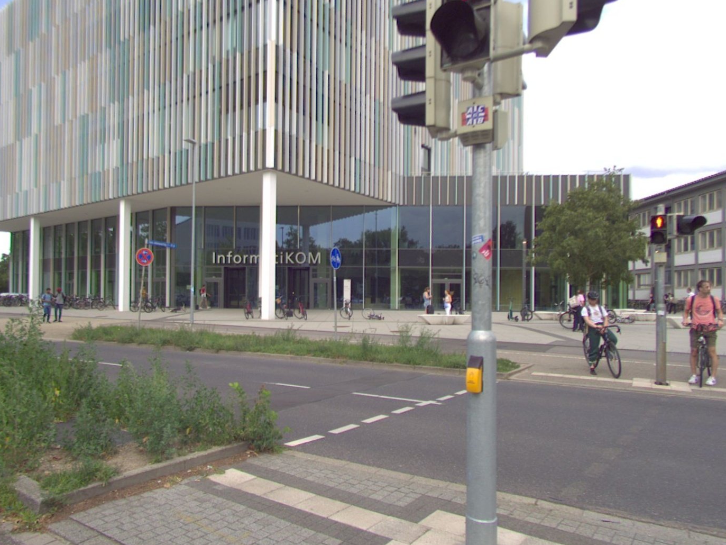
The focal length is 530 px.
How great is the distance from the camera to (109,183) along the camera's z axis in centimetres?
3673

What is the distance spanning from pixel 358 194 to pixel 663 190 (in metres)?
34.8

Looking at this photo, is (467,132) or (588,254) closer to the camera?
(467,132)

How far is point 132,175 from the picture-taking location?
115ft

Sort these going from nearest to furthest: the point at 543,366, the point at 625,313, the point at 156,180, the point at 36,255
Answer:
the point at 543,366, the point at 625,313, the point at 156,180, the point at 36,255

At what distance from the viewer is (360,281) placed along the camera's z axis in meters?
40.3

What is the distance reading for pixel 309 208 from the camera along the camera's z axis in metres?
42.0

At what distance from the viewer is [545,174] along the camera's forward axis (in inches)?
1613

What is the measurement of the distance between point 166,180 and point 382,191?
49.0 feet

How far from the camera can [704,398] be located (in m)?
8.83

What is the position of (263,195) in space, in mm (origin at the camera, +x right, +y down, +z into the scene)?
(-6961, -5169, 36118)

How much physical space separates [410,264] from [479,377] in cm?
3011

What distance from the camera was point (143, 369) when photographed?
10.7 metres

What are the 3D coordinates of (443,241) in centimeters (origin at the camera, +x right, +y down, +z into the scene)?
(597, -223, 4062)

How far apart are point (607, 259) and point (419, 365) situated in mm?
11544

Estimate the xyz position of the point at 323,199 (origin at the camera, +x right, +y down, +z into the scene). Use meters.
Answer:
(-2.88, -5.10, 38.27)

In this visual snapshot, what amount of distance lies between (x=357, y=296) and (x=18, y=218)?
31.7 meters

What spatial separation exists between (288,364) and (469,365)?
404 cm

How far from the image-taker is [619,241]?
1992 cm

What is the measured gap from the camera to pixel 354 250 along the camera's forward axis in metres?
40.6

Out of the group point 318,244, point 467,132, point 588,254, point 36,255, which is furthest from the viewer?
point 36,255

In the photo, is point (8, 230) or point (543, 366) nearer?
point (543, 366)
